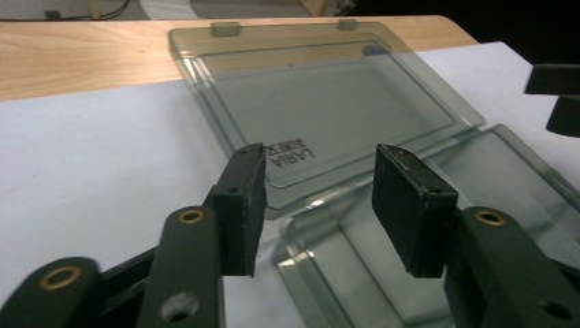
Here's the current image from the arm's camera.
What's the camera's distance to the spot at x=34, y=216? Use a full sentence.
The depth of the spot at x=34, y=216 is 0.130 meters.

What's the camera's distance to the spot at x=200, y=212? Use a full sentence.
The depth of the spot at x=200, y=212 is 0.075 meters.

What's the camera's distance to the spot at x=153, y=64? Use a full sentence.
The depth of the spot at x=153, y=64 is 0.236 meters.

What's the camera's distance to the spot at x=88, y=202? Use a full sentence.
The depth of the spot at x=88, y=202 is 0.140 meters.

